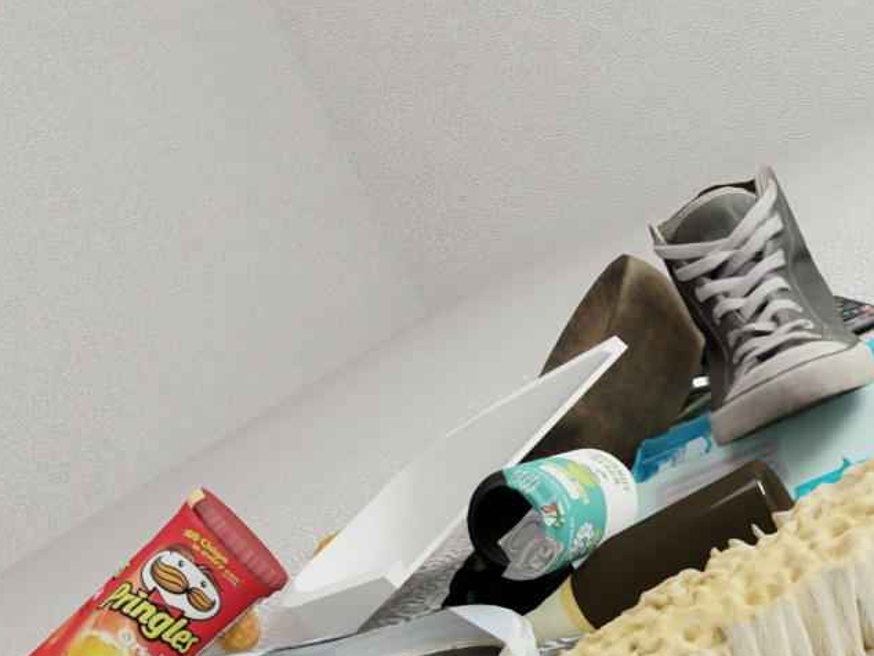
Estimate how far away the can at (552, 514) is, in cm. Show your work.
Edges: (470, 542), (633, 477)
Real size ~ 8.8 cm
Size in the image = sqrt((633 - 470)**2 + (542 - 477)**2) = 175 px
Focal length ~ 1270 px
Depth = focal length * real size / size in the image = 1270 * 8.8 / 175 = 63.9 cm
